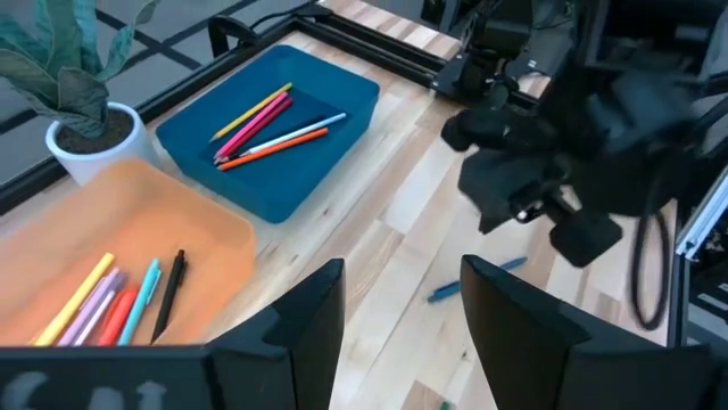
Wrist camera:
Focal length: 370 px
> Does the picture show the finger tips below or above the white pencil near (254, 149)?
below
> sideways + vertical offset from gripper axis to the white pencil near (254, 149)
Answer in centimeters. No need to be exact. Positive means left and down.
+17, +4
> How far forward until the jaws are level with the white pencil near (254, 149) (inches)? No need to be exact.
16
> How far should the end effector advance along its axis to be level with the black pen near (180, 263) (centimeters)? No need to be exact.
26
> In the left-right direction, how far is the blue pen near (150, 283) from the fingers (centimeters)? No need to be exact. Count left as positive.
+24
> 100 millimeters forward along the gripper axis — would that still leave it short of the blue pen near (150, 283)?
yep
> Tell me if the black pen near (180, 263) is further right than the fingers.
nope
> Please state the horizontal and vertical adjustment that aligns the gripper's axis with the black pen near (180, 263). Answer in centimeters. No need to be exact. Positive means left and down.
+22, +14
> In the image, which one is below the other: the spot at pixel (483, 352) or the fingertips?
the spot at pixel (483, 352)
